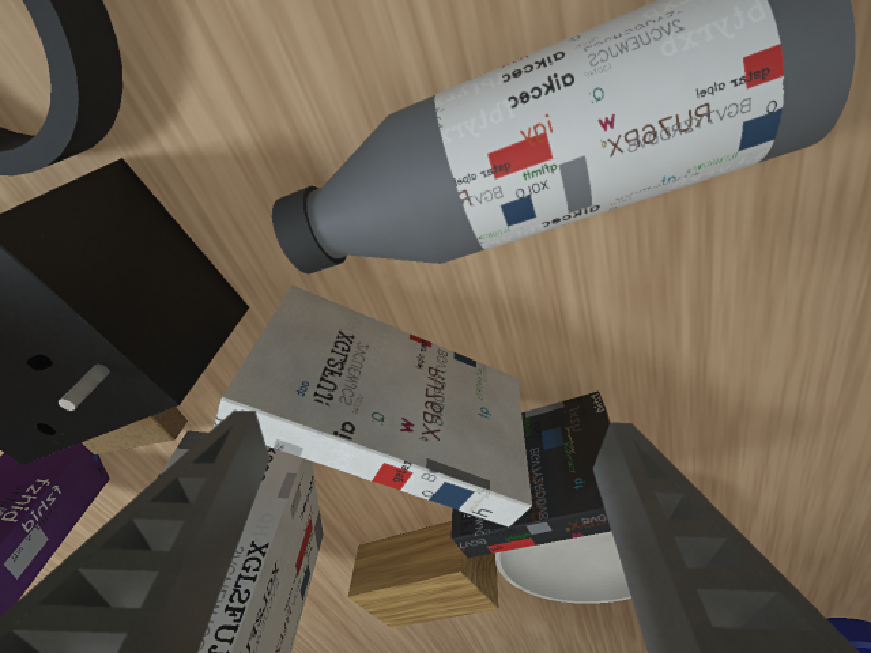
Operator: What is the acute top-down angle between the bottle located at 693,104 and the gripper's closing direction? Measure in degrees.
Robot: 23
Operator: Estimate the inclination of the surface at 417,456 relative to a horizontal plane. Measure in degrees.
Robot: 90
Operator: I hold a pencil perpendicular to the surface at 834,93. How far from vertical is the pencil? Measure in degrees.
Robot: 12
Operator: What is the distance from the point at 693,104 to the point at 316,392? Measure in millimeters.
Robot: 151
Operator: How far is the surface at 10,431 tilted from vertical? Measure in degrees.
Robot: 90
